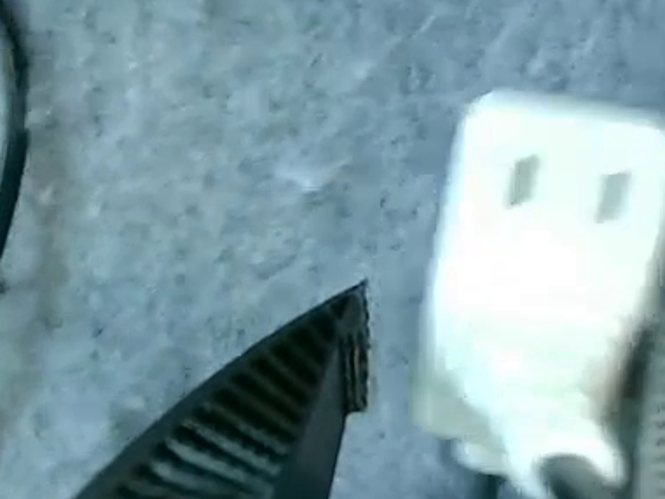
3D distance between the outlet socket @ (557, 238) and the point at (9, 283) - 111 mm
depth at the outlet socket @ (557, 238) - 108 mm
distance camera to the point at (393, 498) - 145 mm
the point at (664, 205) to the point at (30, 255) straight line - 119 mm
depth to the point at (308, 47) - 128 mm
